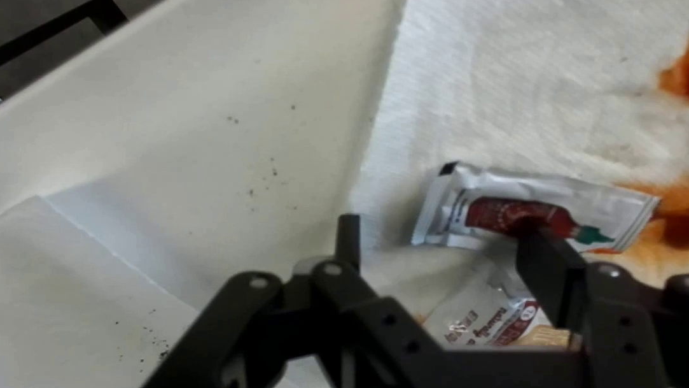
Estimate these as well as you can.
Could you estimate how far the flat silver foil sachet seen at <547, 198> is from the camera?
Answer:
Around 15.6 centimetres.
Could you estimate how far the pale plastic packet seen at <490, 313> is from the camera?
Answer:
Around 18.3 centimetres.
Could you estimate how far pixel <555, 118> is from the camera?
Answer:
Around 14.1 centimetres.
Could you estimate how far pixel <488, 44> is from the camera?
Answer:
Around 12.9 centimetres.
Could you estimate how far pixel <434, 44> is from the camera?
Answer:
Around 12.9 centimetres.
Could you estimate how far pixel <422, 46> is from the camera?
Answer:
Around 12.9 centimetres.
